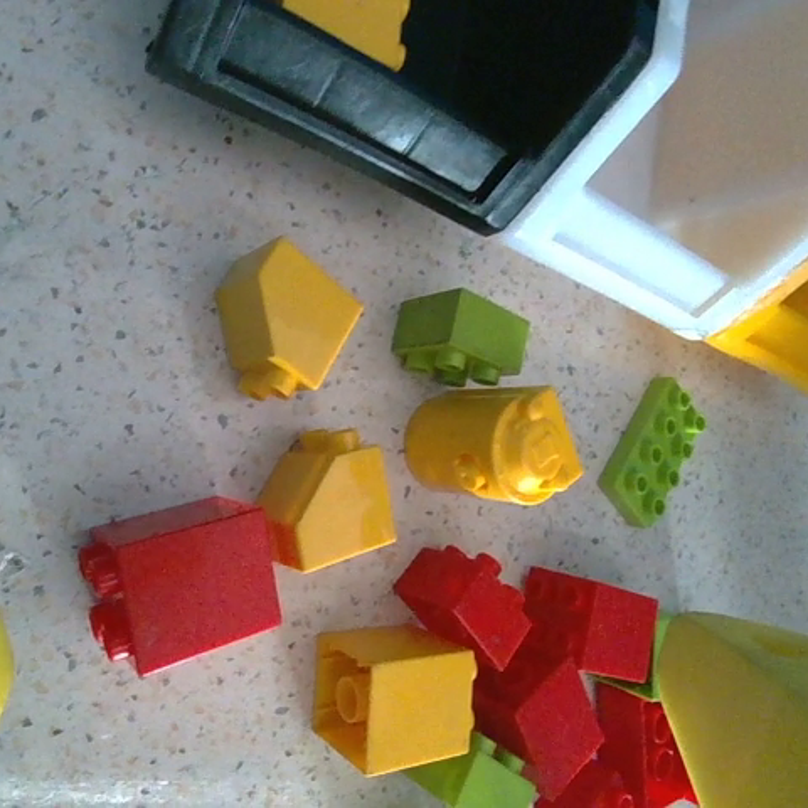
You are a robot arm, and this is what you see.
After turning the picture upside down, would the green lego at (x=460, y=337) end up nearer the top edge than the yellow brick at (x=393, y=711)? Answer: no
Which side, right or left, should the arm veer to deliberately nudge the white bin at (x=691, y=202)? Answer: right
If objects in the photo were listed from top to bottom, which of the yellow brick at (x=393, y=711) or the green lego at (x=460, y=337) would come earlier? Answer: the green lego
